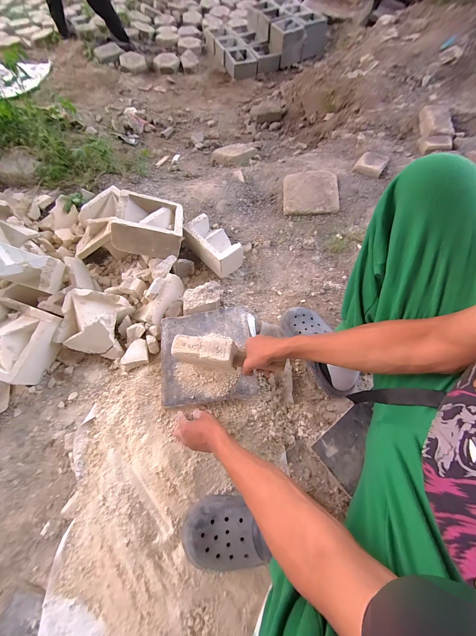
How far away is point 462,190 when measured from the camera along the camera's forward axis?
31.4 centimetres

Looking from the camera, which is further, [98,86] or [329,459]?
[98,86]

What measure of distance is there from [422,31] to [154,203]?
1885mm

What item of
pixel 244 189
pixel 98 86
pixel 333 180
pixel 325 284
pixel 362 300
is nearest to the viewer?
pixel 362 300

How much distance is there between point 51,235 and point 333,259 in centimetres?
102.8

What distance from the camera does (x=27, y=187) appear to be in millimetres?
993

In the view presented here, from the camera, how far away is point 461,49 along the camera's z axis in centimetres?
123.5

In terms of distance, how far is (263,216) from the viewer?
91.2 centimetres

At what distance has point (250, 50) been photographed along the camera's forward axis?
171.5 centimetres

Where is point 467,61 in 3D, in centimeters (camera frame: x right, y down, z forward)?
(116.2, -129.4, 119.7)

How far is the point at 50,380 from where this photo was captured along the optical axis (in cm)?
69.1

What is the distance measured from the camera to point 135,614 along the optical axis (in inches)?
17.78

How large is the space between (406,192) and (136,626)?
0.898 m

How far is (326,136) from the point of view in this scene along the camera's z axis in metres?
1.234

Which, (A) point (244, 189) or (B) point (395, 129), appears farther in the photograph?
(B) point (395, 129)

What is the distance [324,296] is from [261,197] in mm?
514

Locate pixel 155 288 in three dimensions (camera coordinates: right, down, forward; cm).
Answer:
(-23.8, -8.6, 68.5)

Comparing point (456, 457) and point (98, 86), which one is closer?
point (456, 457)

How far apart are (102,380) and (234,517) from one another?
0.481 meters

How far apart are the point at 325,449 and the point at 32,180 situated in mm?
1423

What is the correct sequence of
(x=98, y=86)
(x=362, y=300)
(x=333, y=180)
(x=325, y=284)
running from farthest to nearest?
(x=98, y=86), (x=333, y=180), (x=325, y=284), (x=362, y=300)

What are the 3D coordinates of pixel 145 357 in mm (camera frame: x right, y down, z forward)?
(-254, 108, 652)

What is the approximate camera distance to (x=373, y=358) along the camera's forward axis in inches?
14.33
